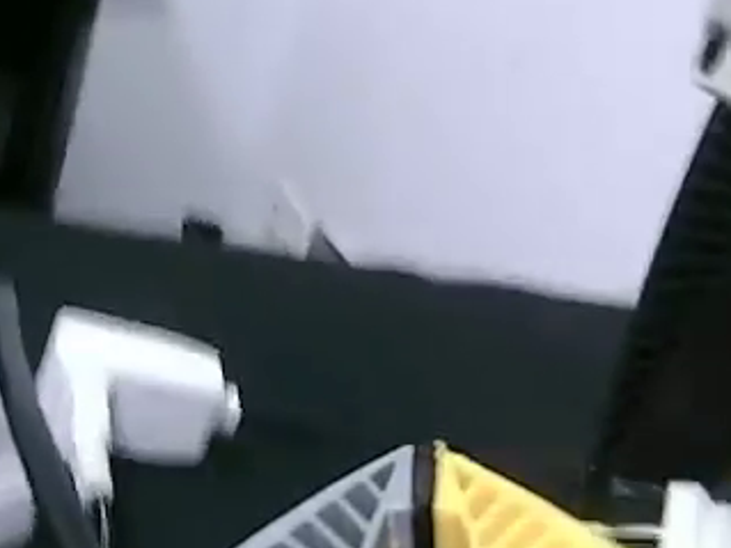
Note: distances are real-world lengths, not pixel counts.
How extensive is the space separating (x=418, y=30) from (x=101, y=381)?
1.094m

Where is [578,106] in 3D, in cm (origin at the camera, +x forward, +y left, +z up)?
(108.0, -22.4, 17.7)

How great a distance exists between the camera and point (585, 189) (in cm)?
106.7

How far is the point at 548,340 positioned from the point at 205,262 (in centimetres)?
15.5

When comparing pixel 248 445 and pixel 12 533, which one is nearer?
pixel 12 533

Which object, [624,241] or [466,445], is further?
[624,241]

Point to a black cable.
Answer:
[46, 459]

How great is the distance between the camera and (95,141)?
175.3cm

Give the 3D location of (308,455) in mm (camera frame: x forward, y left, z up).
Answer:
(327, 18, -56)

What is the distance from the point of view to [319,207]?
153.3 cm

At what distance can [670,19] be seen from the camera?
976mm

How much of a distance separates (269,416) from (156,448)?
0.044 meters

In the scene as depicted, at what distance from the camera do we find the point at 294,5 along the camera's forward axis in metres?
1.559

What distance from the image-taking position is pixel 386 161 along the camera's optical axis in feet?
4.567

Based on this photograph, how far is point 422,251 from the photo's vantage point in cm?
132.3

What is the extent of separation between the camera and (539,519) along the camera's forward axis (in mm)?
120

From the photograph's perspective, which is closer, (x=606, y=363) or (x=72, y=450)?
(x=72, y=450)

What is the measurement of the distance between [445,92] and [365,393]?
95.1 centimetres
